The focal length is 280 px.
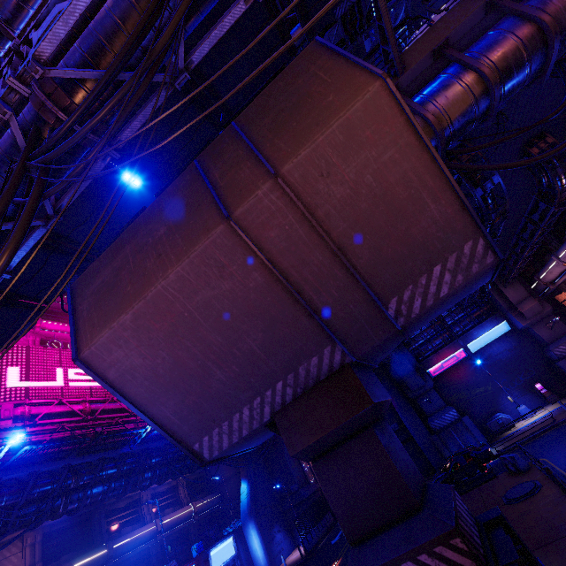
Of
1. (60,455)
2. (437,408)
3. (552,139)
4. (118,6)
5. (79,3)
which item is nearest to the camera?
(79,3)

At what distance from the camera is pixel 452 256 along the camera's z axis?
6.71 metres

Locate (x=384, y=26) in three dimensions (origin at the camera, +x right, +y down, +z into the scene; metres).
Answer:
(2.39, -6.06, 6.68)

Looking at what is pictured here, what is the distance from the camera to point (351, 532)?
6777mm

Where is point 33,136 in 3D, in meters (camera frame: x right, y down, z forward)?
(-5.59, -3.27, 6.33)

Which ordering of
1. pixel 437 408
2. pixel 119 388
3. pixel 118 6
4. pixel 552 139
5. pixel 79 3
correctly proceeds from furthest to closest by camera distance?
pixel 437 408 → pixel 552 139 → pixel 119 388 → pixel 118 6 → pixel 79 3

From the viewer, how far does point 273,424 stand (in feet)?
28.7

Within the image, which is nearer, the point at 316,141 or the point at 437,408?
the point at 316,141

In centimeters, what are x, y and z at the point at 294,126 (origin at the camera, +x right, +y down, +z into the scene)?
(25, -355, 644)

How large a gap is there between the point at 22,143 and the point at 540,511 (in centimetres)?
2195

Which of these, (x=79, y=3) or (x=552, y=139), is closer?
(x=79, y=3)

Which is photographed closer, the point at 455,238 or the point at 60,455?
the point at 455,238

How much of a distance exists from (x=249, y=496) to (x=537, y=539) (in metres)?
27.6

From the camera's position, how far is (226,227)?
6.58 meters

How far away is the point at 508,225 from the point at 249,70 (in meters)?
22.1

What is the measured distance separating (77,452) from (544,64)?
25.8 metres

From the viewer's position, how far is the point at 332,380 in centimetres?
767

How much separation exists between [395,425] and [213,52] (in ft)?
116

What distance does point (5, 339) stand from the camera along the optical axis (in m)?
16.2

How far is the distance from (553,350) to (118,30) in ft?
117

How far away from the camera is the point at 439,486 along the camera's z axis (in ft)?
25.6

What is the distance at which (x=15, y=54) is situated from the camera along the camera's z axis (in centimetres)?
669

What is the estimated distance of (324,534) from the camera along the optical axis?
98.5 ft
